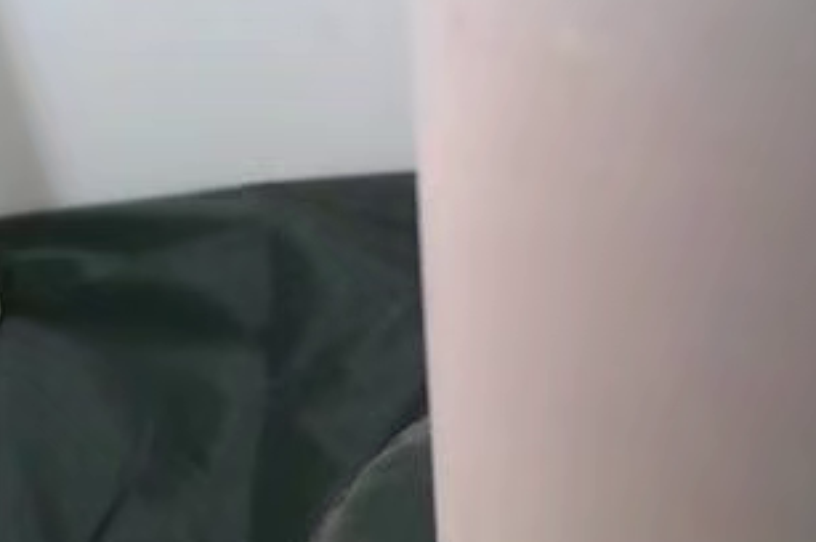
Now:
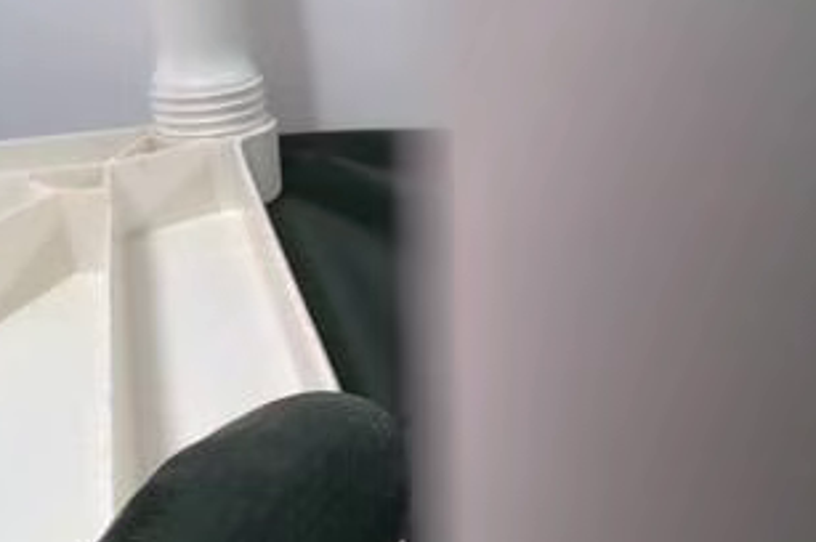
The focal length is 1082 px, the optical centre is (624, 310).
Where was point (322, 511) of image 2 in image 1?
on the gripper
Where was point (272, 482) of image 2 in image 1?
on the gripper
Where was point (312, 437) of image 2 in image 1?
on the gripper
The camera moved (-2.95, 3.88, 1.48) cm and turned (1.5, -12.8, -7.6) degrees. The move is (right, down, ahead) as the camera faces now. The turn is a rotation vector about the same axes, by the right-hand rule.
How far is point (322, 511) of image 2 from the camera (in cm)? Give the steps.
Same point in image 1: it moves with the camera, so can't triangulate
Estimated depth: about 7.7 cm
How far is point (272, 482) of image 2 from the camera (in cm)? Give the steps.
Same point in image 1: it moves with the camera, so can't triangulate
Estimated depth: about 7.6 cm
